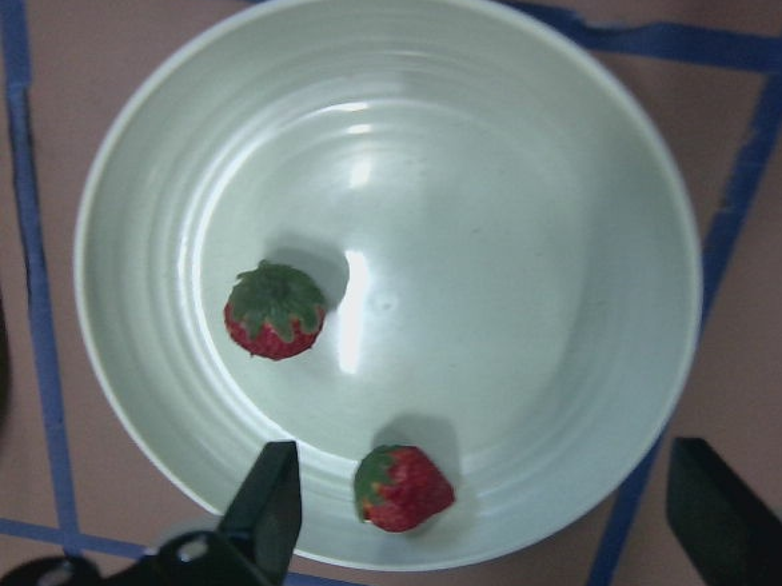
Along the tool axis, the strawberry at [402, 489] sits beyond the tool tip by 0.061 m.
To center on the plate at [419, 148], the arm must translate left.
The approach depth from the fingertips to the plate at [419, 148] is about 0.047 m.
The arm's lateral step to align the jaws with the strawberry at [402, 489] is 0.026 m to the left.
